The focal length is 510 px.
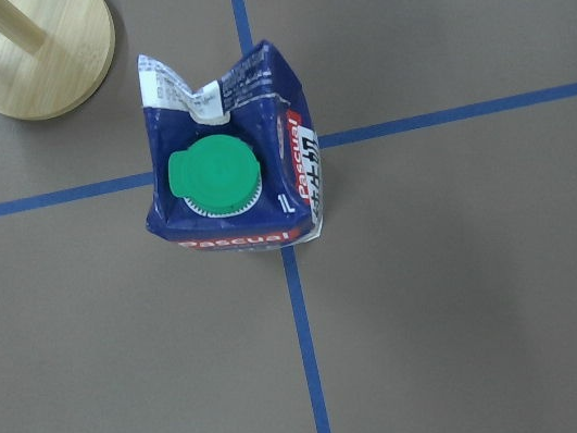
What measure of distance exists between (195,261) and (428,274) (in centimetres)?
18.1

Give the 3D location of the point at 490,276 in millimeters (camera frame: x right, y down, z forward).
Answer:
(155, 46, 380)

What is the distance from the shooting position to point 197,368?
0.389 metres

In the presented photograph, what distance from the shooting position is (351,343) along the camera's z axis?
38.2 cm

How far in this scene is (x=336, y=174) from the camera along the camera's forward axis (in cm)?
39.6

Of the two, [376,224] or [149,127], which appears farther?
[376,224]

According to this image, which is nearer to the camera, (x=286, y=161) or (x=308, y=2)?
(x=286, y=161)

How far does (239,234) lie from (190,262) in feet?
0.627

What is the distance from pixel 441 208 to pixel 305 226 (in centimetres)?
19.8

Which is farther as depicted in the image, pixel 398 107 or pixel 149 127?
pixel 398 107

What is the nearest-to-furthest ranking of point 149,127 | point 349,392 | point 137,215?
point 149,127 < point 349,392 < point 137,215

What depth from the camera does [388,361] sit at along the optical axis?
379mm

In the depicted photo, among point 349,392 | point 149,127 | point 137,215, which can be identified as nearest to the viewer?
point 149,127

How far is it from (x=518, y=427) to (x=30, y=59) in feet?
1.542

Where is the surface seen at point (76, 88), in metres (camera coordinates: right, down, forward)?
(-0.165, -0.099, 0.403)

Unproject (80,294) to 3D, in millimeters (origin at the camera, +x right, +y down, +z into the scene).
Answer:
(-162, 61, 401)

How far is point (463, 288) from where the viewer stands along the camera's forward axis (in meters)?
0.380

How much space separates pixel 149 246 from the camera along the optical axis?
401 mm

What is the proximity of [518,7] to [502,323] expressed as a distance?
0.250 metres

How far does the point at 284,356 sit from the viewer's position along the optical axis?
38.5cm

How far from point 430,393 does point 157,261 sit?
233 mm

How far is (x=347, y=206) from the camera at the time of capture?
1.289 ft

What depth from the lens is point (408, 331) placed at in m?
0.380
